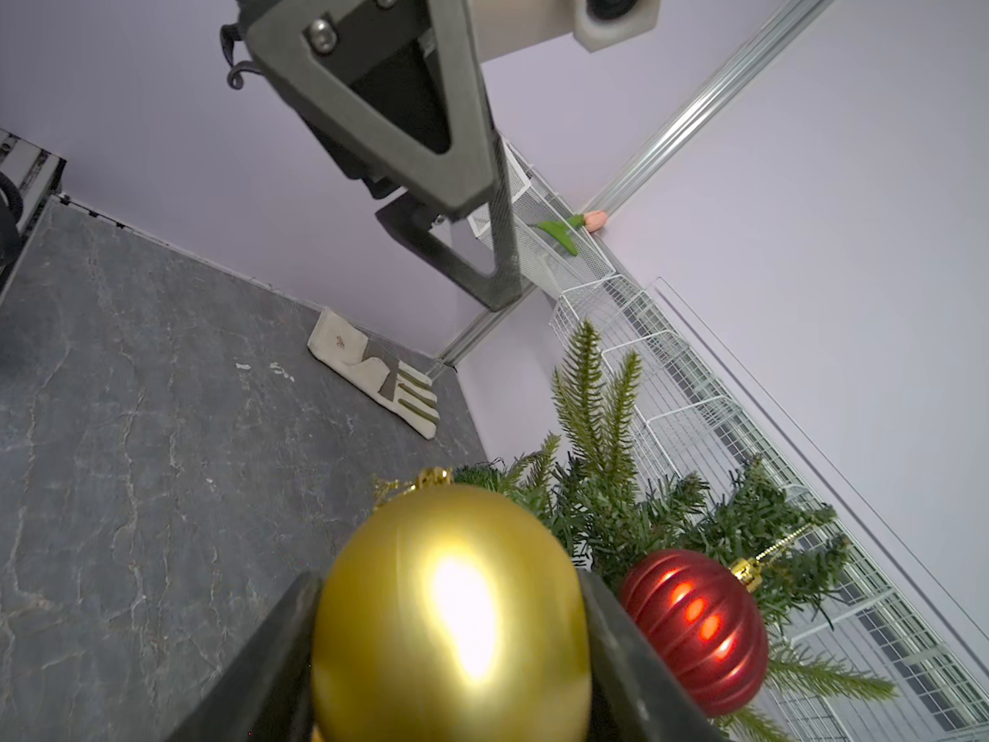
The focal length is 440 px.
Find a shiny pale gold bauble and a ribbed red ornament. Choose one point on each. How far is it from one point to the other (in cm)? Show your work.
Shiny pale gold bauble: pixel (452, 662), depth ≈ 6.6 cm
Ribbed red ornament: pixel (690, 606), depth ≈ 18.0 cm
Offset across the image ≈ 11.3 cm
Depth offset = 18.0 - 6.6 = 11.4 cm
Distance = √(offset across the image² + depth offset²) = √(11.3² + 11.4²) = 16.1 cm
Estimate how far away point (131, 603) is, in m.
0.346
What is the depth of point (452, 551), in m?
0.075
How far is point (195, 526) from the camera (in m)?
0.414
